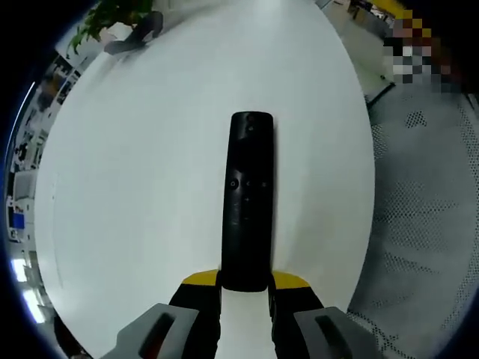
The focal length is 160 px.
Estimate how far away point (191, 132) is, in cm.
14.1
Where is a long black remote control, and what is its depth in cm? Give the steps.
Position in the image: (250, 162)
Endpoints: (224, 200), (272, 202)
Apparent size = sqrt((272 - 224)**2 + (202 - 200)**2) = 48 px
Physical size ~ 3.4 cm
Distance = focal length * physical size / apparent size = 160 * 3.4 / 48 = 11.3 cm
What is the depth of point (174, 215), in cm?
13.1
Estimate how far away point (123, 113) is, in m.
0.15
